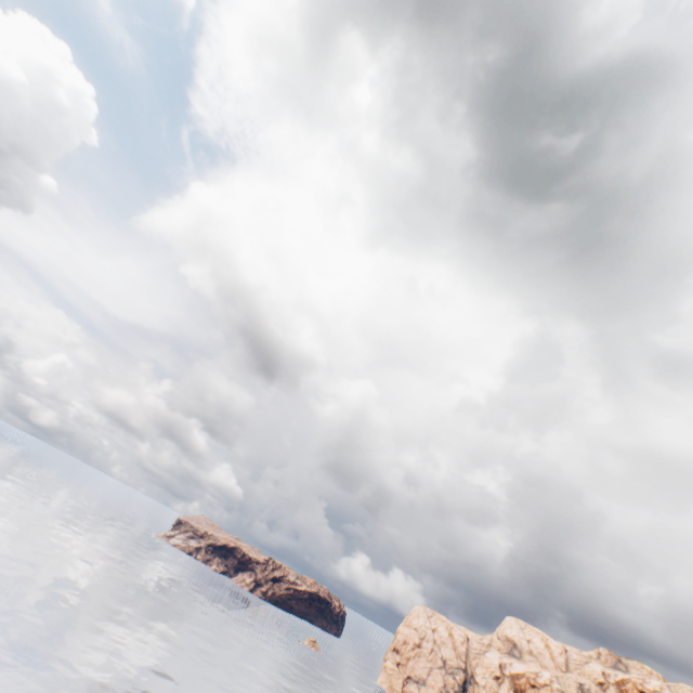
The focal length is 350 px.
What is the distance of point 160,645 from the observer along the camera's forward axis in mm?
60750

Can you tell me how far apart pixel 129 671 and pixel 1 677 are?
17.9 meters

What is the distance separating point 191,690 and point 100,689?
16044mm

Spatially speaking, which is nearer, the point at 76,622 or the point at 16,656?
the point at 16,656

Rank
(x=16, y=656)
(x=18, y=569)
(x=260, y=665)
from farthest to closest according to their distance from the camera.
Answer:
(x=260, y=665) → (x=18, y=569) → (x=16, y=656)

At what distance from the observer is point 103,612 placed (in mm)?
61375

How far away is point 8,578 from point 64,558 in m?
24.6

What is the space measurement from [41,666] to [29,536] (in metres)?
52.0

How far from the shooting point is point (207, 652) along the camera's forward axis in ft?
225

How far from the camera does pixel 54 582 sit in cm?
6269

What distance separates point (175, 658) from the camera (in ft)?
194

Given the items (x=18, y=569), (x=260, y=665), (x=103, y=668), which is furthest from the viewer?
(x=260, y=665)

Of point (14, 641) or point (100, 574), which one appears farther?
point (100, 574)

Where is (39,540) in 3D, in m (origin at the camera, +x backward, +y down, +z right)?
(-78.38, 43.96, -69.44)

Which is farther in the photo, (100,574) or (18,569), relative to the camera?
(100,574)

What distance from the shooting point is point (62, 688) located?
38656 mm

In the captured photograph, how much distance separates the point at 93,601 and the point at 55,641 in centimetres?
2034

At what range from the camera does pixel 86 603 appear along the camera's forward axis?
61094 mm

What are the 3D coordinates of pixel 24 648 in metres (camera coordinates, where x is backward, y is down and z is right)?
(-41.66, 36.25, -38.73)

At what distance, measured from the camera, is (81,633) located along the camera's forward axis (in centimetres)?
5116

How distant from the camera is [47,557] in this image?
71.8m

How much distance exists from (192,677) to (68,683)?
2303 centimetres

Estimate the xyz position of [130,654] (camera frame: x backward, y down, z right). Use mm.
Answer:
(-52844, 46981, -32945)
